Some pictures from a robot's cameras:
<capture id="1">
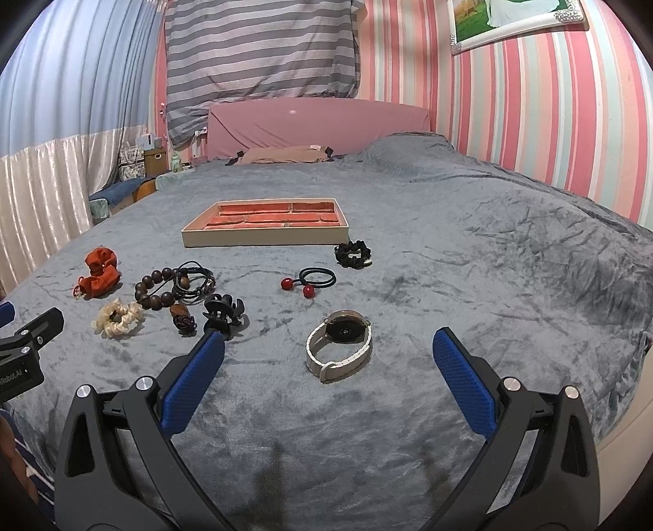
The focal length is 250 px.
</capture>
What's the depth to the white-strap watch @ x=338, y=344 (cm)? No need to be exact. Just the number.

26

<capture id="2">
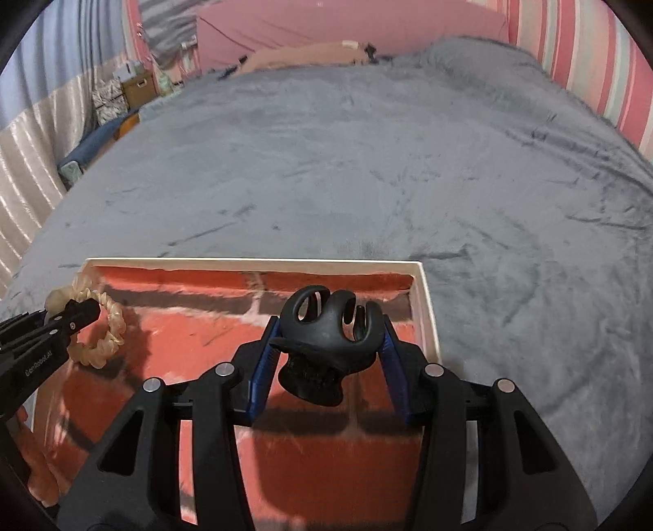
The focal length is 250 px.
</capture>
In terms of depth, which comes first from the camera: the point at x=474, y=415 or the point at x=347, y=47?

point at x=474, y=415

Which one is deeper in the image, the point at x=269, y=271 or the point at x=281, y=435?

point at x=269, y=271

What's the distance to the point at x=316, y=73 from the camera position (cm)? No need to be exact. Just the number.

74

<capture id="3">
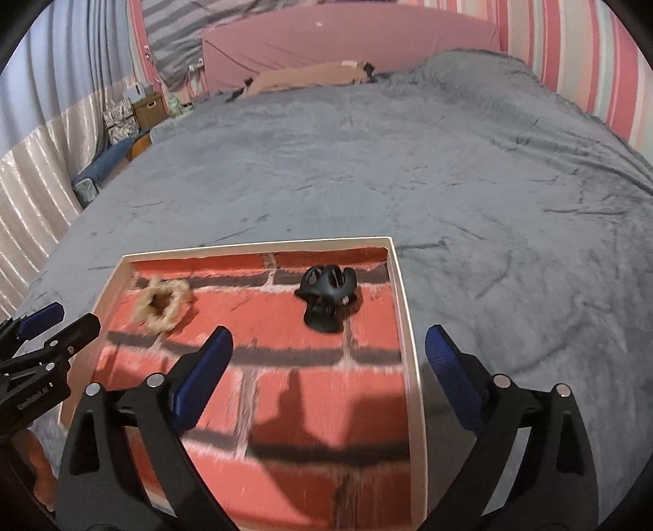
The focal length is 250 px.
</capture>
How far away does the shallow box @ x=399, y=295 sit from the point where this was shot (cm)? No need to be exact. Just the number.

19

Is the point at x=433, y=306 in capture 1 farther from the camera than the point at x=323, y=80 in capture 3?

No.

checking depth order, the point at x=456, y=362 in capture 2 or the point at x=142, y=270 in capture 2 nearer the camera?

point at x=456, y=362 in capture 2

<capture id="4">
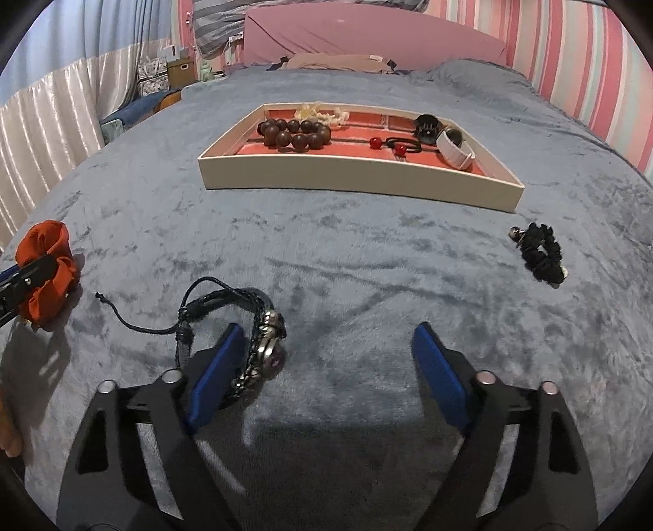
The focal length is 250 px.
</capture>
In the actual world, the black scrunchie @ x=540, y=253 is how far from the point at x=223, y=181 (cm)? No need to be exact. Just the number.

30

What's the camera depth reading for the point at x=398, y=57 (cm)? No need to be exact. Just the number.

129

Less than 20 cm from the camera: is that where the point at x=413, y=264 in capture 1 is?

No.

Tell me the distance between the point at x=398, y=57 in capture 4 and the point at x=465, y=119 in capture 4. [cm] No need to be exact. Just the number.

131

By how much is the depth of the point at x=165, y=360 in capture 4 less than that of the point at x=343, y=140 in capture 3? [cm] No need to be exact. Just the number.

36

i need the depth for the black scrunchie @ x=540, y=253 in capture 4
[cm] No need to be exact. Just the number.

16

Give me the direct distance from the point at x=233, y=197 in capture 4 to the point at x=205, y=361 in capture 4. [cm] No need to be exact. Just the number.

17

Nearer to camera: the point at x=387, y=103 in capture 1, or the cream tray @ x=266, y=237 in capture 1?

cream tray @ x=266, y=237 in capture 1

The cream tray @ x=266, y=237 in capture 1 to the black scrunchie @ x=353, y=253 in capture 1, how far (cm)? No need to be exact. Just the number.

17

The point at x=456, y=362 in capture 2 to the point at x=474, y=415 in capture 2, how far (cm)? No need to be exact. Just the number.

10

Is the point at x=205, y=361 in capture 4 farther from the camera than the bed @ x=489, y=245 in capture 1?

No.

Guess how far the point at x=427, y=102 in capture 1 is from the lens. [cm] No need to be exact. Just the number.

193

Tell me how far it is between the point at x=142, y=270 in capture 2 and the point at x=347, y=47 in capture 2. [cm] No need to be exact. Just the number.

146

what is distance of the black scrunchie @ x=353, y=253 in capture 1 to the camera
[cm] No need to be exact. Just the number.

45

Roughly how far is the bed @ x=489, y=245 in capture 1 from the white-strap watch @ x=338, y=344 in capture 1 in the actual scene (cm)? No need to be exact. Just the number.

40

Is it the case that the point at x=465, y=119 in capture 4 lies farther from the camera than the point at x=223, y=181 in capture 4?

Yes.

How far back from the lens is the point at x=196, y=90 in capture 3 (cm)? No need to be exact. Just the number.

141

